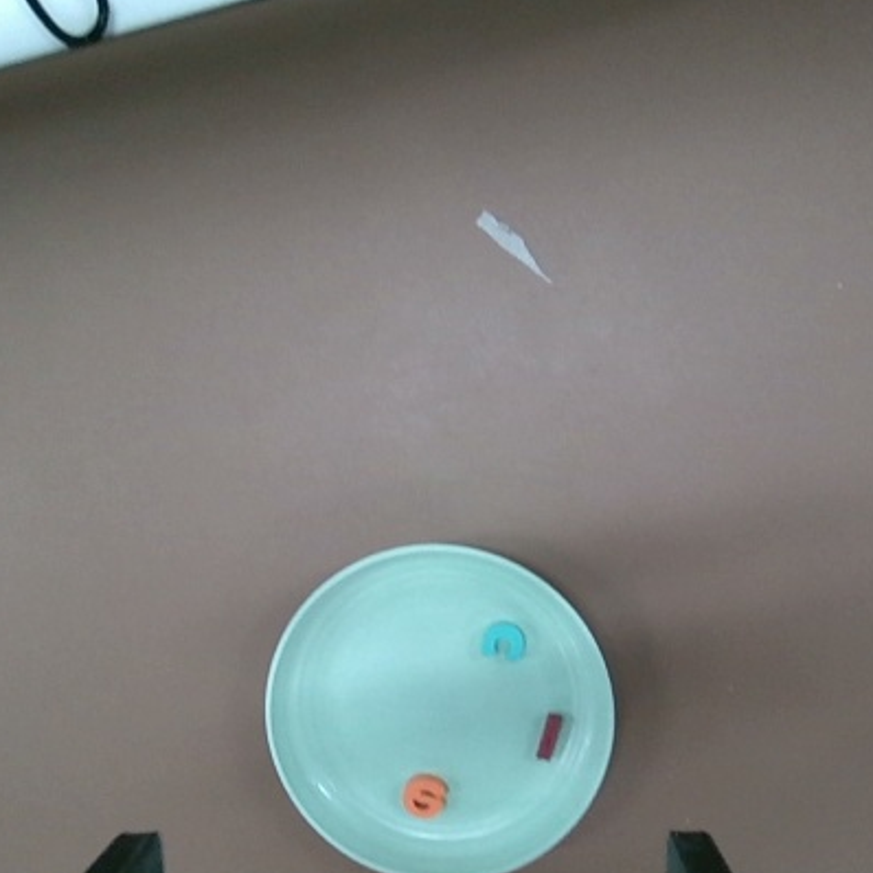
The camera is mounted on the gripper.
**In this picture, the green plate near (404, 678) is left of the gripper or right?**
Left.

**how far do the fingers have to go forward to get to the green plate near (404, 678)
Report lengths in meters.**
Around 0.331 metres.

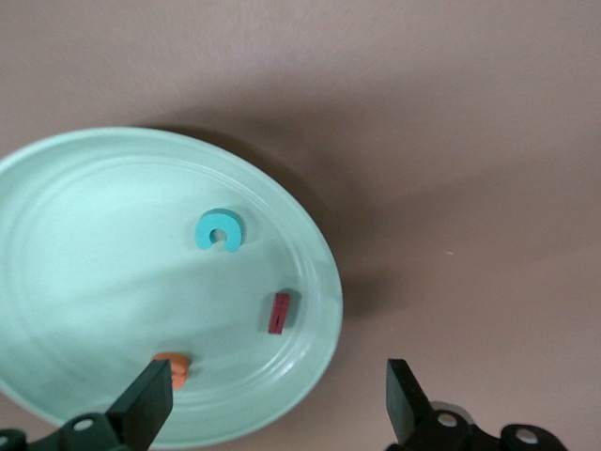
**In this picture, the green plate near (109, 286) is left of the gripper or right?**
Left.

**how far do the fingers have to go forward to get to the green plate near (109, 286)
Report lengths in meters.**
Around 0.042 metres.

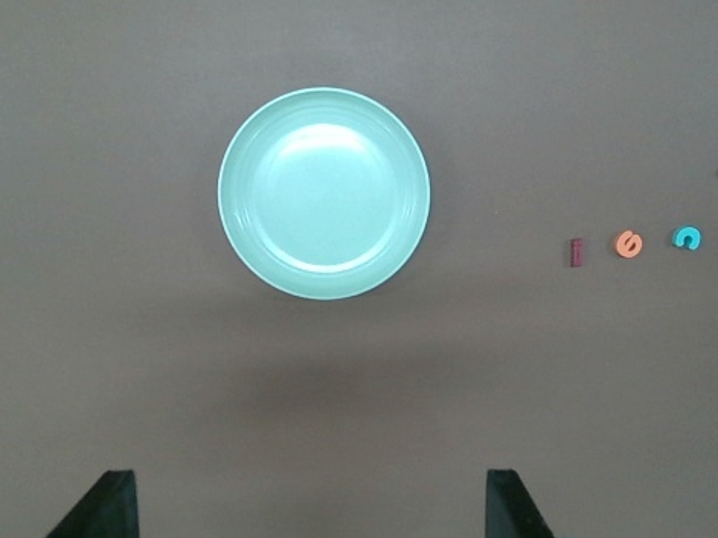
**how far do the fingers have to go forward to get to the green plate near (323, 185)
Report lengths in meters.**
Around 0.416 metres.

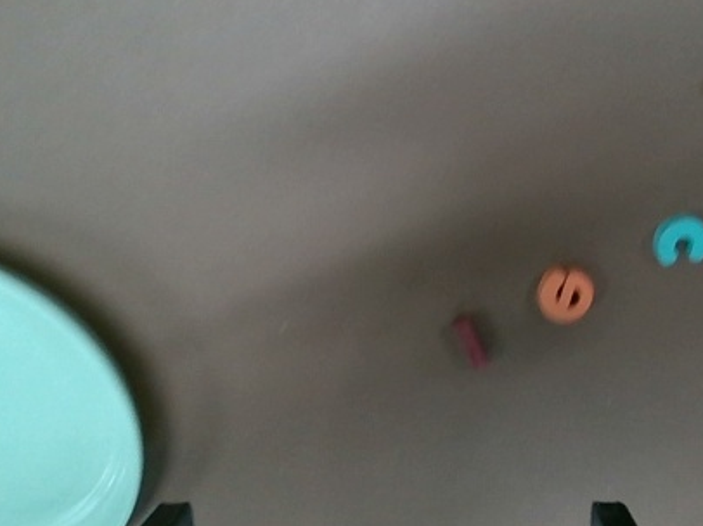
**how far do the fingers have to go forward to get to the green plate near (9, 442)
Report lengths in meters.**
Around 0.162 metres.

